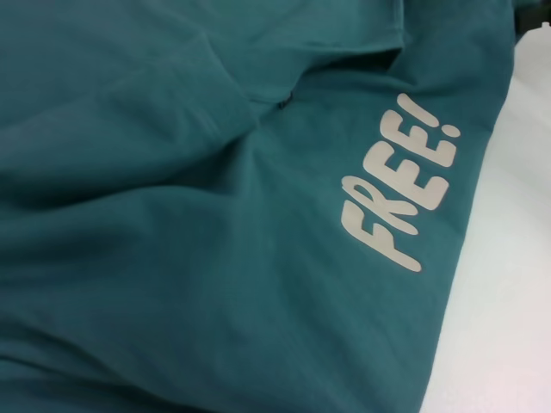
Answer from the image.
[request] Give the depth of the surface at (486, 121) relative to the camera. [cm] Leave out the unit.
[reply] 40
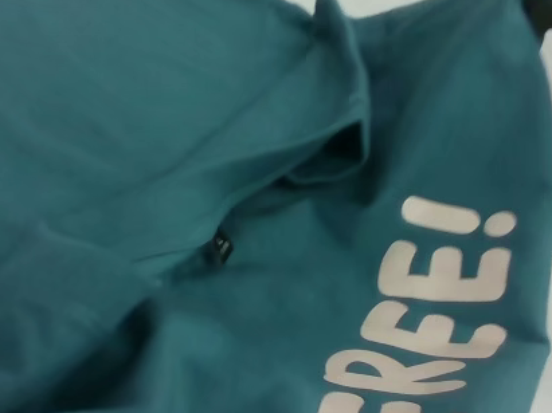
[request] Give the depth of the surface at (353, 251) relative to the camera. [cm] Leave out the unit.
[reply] 40
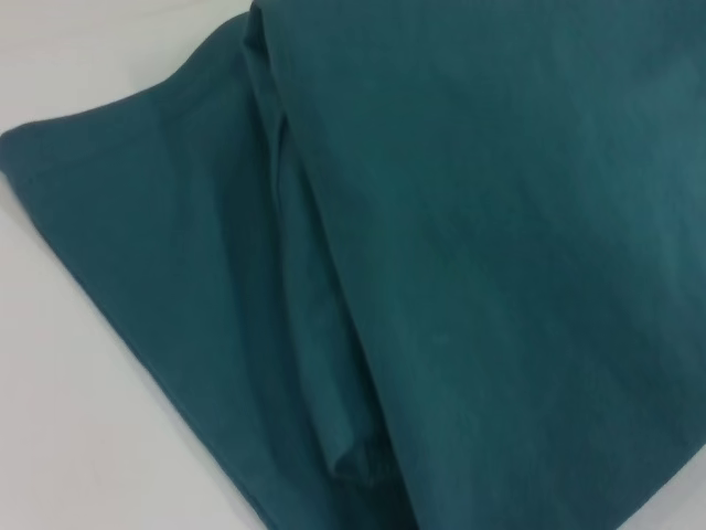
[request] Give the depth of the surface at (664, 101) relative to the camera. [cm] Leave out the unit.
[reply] 28
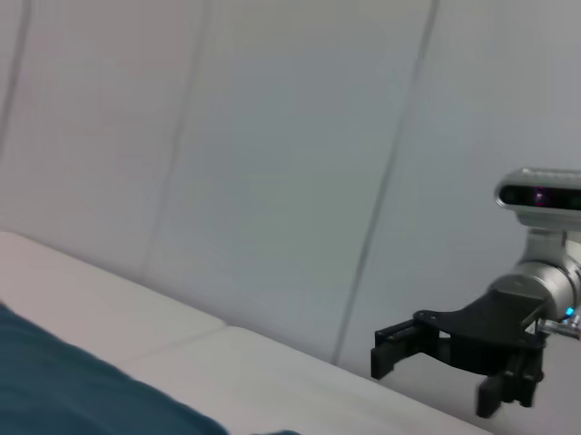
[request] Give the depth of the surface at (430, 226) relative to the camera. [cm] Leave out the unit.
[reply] 85
